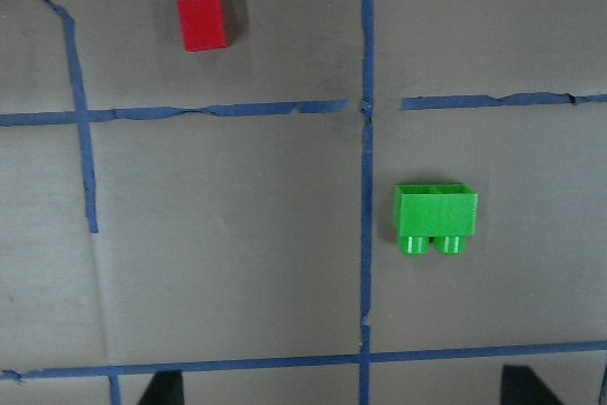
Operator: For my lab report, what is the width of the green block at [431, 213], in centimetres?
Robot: I'd estimate 6.6 cm.
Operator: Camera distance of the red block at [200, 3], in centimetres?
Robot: Depth: 38.5 cm.
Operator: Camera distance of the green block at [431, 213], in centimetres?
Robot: Roughly 42.9 cm from the viewpoint.
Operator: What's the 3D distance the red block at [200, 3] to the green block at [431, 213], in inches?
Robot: approx 9.6 in
